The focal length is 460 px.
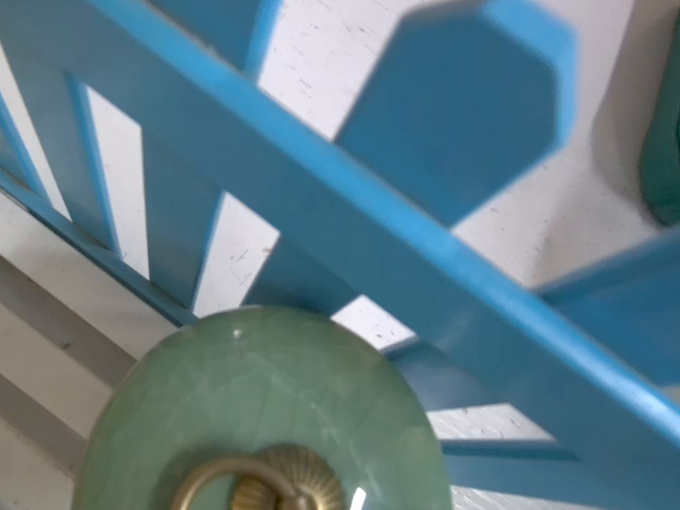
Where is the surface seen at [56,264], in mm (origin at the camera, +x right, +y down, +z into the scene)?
(-111, 3, 160)

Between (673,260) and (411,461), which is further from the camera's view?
(411,461)

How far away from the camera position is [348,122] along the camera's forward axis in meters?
0.066

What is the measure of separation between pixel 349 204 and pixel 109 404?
0.206 feet

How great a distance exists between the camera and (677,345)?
6.9 centimetres

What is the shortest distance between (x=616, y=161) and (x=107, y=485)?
0.335 m

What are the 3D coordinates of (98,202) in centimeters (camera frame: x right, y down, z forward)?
(-7.9, -1.7, 13.8)

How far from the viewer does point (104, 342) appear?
16.2cm

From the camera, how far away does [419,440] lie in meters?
0.097

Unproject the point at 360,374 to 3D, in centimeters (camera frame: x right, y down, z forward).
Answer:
(0.4, 2.4, 9.7)

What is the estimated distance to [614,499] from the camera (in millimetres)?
103

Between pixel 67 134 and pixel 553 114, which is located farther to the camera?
pixel 67 134

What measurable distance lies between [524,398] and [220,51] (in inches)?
2.81

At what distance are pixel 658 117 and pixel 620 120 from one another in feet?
0.058

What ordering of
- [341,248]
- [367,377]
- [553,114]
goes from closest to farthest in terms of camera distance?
[553,114], [341,248], [367,377]

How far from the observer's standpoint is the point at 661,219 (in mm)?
317

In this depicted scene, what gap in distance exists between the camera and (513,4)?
0.051 metres

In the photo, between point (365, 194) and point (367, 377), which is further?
point (367, 377)

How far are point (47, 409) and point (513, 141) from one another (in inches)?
6.38

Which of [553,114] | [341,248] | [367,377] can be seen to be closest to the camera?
[553,114]

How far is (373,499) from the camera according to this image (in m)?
0.087

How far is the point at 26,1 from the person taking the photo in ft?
0.227

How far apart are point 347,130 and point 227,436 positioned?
5.6 cm
